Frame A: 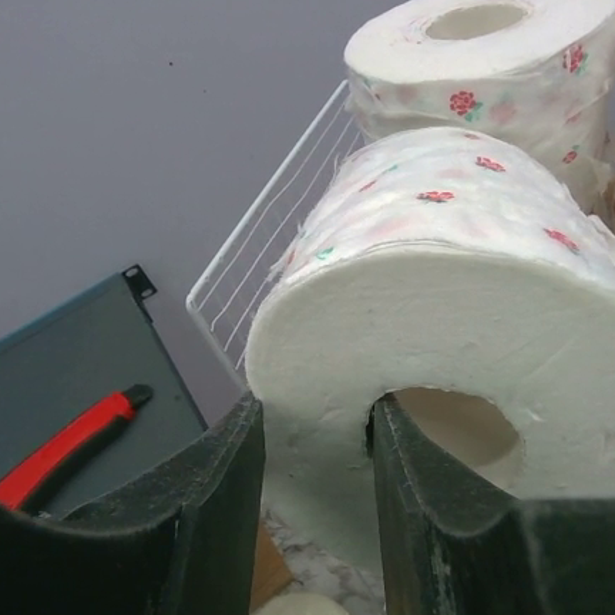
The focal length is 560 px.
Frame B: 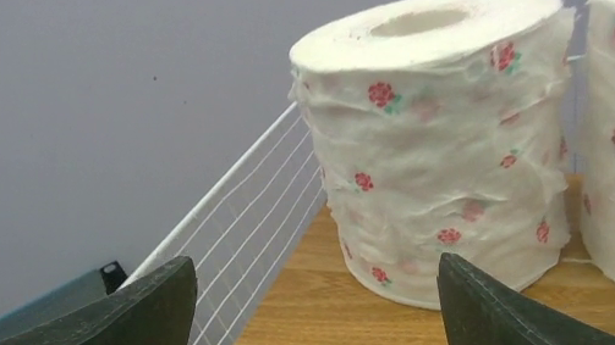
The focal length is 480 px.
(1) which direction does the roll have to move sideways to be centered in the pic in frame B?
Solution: Left
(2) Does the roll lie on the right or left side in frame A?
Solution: Right
